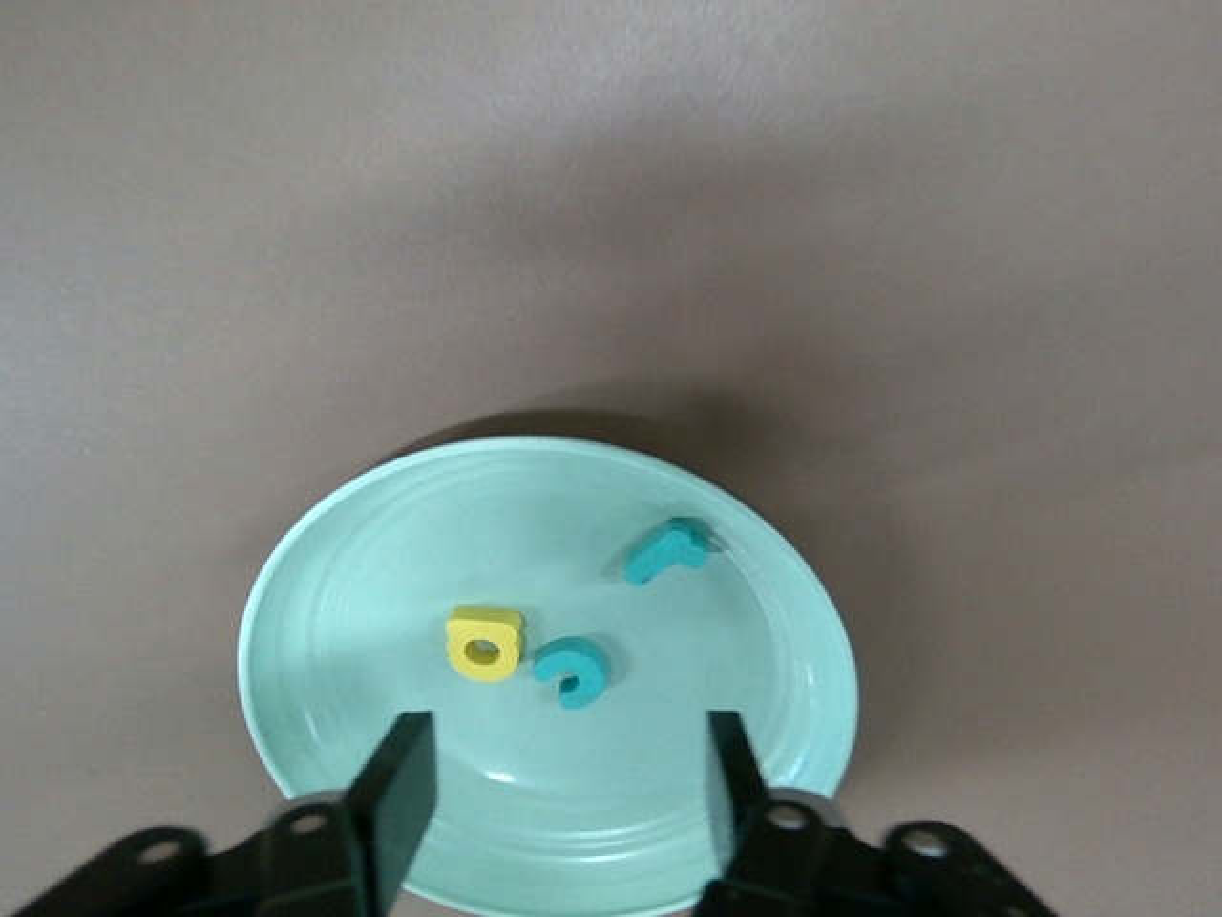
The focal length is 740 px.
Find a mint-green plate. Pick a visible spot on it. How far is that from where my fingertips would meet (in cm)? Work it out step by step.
Where the fingertips would meet: at (570, 746), depth ≈ 16.4 cm
Mint-green plate: at (569, 810), depth ≈ 27.8 cm
Forward = object depth - fingertip depth = 27.8 - 16.4 = 11.4 cm
Right of the fingertips ≈ -0.7 cm
Down from the fingertips ≈ 6.8 cm
Distance = √(forward² + right² + down²) = √(11.4² + (-0.7)² + 6.8²) = 13.3 cm
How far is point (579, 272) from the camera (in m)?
0.206
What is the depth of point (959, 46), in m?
0.180
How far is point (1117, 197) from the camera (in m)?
0.192
